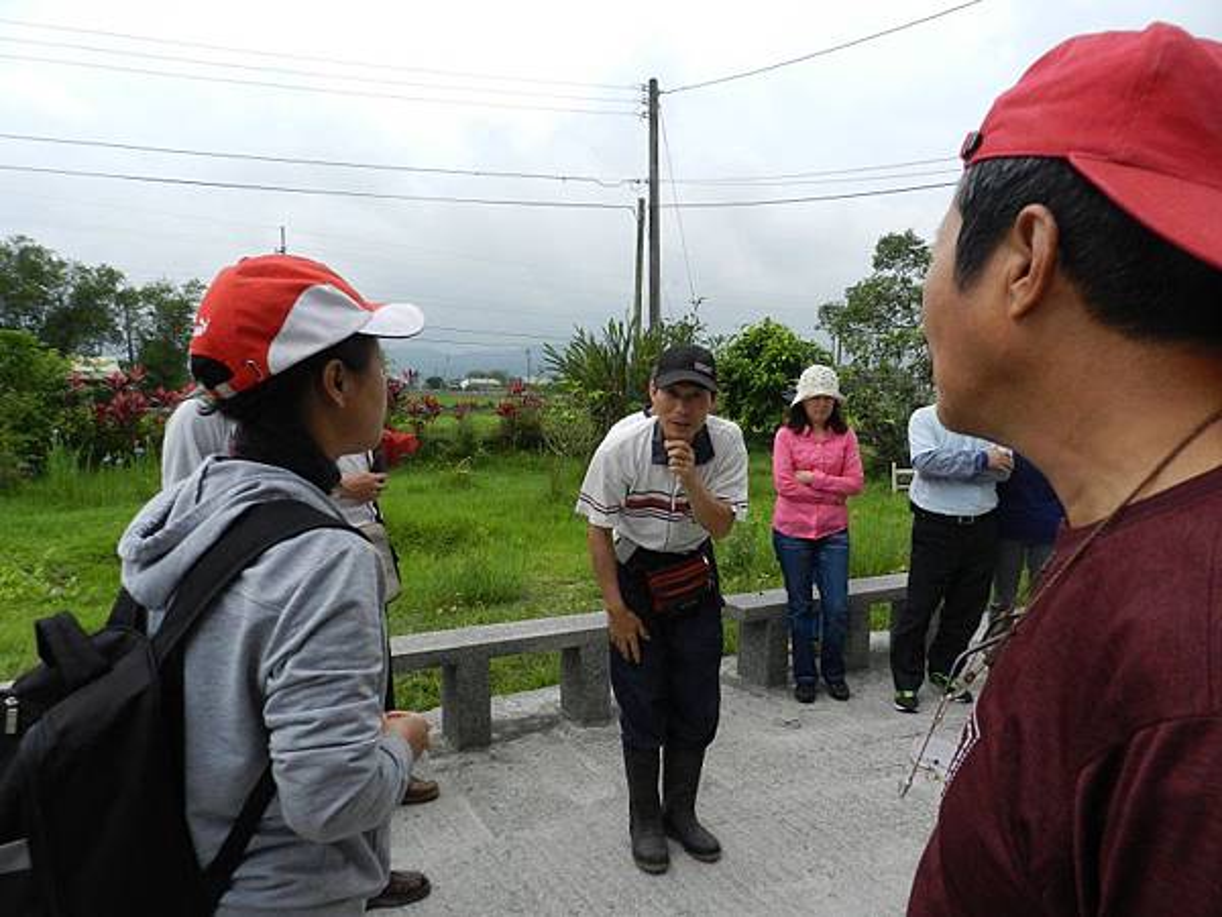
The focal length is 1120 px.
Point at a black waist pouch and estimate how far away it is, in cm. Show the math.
Position in the image: (675, 579)
Edge pixels: (630, 569), (715, 583)
Apparent size = √((715 − 630)² + (583 − 569)²) = 86 px
Real size ≈ 26.9 cm
Distance from the camera = focal length × real size / apparent size = 1120 × 26.9 / 86 = 350.3 cm
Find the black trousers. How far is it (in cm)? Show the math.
Position in the image: (669, 675)
Edge pixels: (642, 579), (669, 746)
Apparent size = √((669 − 642)² + (746 − 579)²) = 169 px
Real size ≈ 53.0 cm
Distance from the camera = focal length × real size / apparent size = 1120 × 53.0 / 169 = 351.2 cm
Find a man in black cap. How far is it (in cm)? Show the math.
Position in the image: (667, 589)
Edge pixels: (662, 871), (671, 349)
Apparent size = √((671 − 662)² + (871 − 349)²) = 522 px
Real size ≈ 163.0 cm
Distance from the camera = focal length × real size / apparent size = 1120 × 163.0 / 522 = 349.7 cm
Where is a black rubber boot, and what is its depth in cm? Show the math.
Position in the image: (644, 812)
Edge pixels: (638, 748), (652, 873)
Apparent size = √((652 − 638)² + (873 − 748)²) = 126 px
Real size ≈ 39.1 cm
Distance from the camera = focal length × real size / apparent size = 1120 × 39.1 / 126 = 347.6 cm
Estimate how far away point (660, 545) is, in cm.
351.4
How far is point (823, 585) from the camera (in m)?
4.74
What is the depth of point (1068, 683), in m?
1.50
